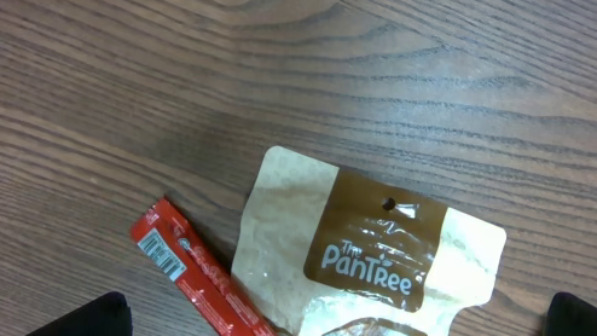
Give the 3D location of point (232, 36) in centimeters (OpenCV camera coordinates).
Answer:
(-3.7, -7.4, 22.7)

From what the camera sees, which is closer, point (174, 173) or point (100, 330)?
point (100, 330)

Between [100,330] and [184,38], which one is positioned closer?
[100,330]

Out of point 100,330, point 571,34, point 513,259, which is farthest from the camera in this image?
point 513,259

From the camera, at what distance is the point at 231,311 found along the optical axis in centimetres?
22.7

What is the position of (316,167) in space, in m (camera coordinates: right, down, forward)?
(0.011, 0.000, 0.232)

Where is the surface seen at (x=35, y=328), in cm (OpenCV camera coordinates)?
(-16.7, 10.2, 26.1)

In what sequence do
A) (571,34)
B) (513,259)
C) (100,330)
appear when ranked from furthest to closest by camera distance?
(513,259)
(571,34)
(100,330)

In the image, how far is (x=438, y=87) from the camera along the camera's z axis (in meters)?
0.223

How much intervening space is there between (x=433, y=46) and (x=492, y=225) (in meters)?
0.114

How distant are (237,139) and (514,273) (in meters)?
0.191

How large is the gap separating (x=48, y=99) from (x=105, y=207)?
69 millimetres

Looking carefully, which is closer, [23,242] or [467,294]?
[467,294]

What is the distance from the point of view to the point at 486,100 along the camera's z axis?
0.222 meters

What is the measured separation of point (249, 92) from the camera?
23.1cm

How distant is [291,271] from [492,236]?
123 mm

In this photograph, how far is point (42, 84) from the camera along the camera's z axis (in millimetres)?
238

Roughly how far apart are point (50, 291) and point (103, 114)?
11.9cm

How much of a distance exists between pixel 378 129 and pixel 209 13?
0.116 meters

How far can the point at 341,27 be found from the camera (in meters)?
0.222

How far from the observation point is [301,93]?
229 millimetres

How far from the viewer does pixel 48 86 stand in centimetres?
23.7

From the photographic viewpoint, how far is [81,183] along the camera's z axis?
0.803 feet
